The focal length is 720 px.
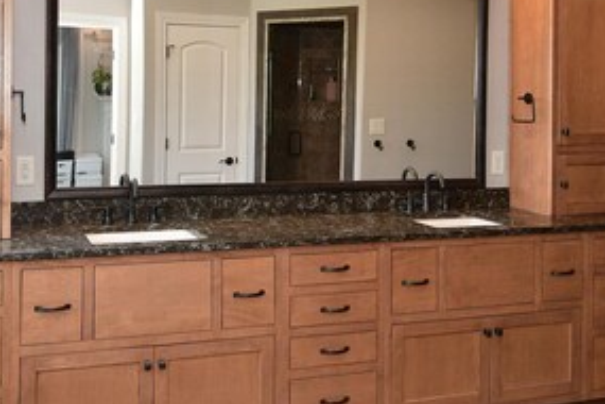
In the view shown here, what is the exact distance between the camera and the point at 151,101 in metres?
3.05

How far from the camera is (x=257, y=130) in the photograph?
3271 mm

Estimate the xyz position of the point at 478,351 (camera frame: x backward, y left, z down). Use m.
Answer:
(-3.27, -0.72, 0.61)

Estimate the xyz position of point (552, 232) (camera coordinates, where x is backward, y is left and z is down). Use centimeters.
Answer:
(-338, -107, 12)

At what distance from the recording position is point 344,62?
3.41 meters

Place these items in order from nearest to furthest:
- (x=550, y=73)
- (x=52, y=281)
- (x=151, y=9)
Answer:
(x=52, y=281), (x=151, y=9), (x=550, y=73)

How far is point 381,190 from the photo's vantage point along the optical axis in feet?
11.7

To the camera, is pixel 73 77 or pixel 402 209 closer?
pixel 73 77

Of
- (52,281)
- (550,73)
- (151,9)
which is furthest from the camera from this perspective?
(550,73)

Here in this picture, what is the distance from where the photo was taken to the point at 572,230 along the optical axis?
11.2 feet

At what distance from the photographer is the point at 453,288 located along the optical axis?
3187 mm

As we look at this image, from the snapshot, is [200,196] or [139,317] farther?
[200,196]

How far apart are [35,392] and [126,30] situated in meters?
1.48

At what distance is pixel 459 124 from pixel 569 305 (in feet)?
3.15

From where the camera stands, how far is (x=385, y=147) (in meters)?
3.58

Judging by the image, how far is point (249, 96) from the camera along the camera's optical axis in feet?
10.6

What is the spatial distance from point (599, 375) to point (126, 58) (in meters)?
2.52

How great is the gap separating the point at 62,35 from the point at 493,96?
2193mm

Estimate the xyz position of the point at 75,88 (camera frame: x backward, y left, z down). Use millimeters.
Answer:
(-2908, 956, -475)

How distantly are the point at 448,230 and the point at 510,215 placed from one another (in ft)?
2.11

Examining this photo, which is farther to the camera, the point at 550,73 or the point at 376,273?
the point at 550,73

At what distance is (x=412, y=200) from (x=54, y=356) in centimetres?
189

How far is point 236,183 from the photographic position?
3.26 metres
